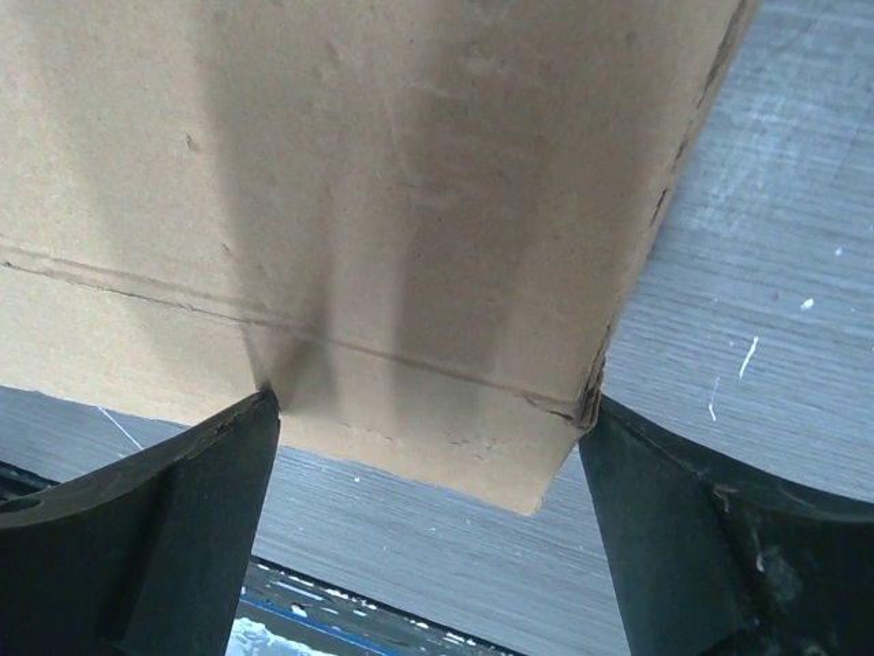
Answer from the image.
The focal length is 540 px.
Operator: How far laterally do the gripper fingers have to travel to be aligned with the cardboard at (384, 212)? I need it in inches.
Robot: 0.3 inches left.
Operator: How far must the end effector move forward until its tips are level with the cardboard at (384, 212)? I need it in inches.
Robot: 0.3 inches.
